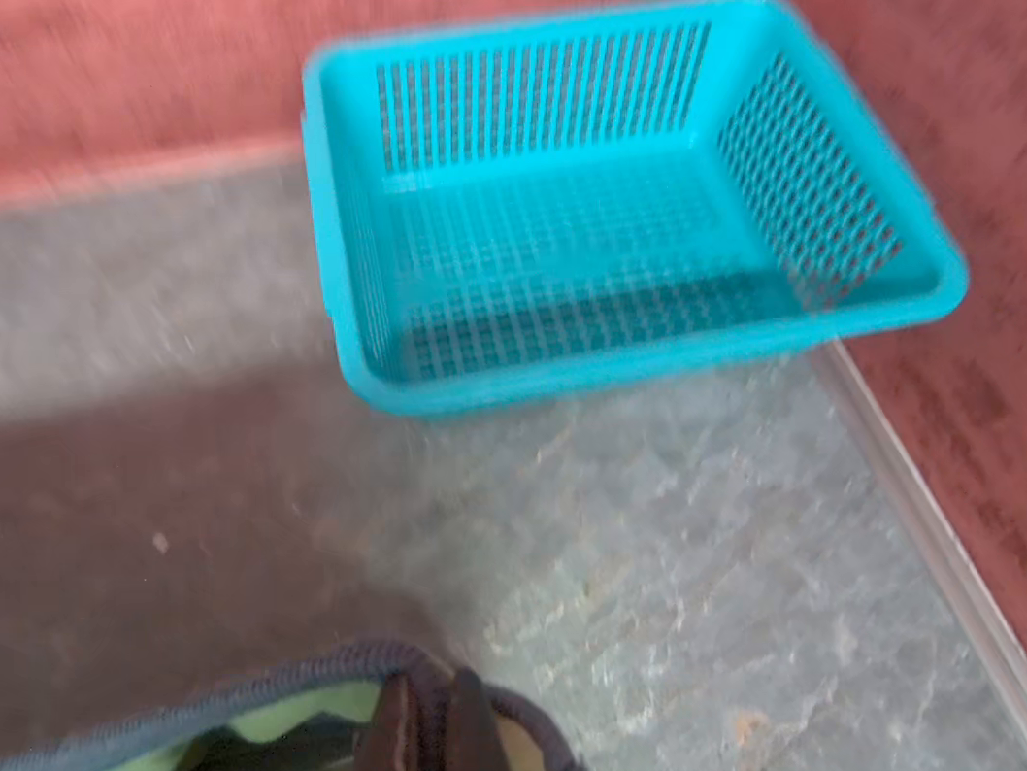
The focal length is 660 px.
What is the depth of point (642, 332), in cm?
46.0
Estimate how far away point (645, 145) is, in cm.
53.8
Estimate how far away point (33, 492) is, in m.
0.411
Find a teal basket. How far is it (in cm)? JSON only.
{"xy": [610, 195], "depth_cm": 51.9}
